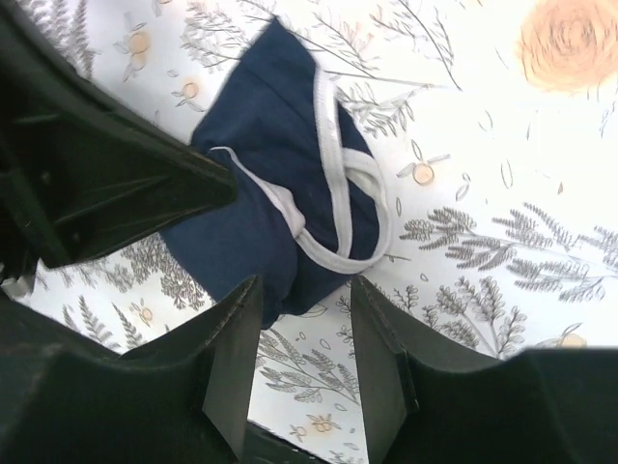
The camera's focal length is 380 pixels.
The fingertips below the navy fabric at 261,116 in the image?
yep
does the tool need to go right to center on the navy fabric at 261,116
nope
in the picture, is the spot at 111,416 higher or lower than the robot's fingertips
lower
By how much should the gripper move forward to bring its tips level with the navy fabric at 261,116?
8.0 centimeters
